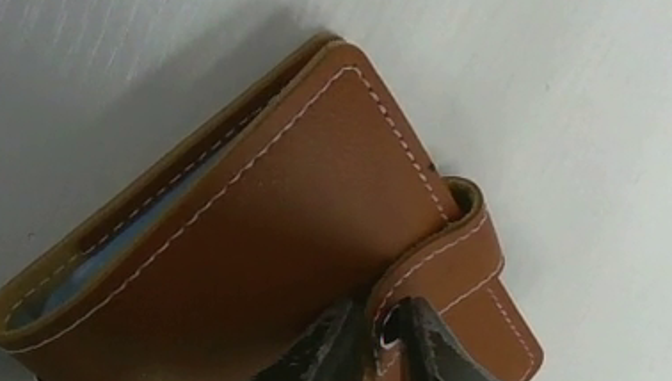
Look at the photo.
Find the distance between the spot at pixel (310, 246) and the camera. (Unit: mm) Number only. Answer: 137
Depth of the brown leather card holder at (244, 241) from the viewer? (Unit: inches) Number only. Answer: 5.1
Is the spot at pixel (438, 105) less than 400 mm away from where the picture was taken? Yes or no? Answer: yes
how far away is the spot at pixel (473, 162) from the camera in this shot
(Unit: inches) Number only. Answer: 6.6
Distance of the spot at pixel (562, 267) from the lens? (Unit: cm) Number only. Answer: 19.9
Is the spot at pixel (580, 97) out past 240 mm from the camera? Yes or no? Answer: no
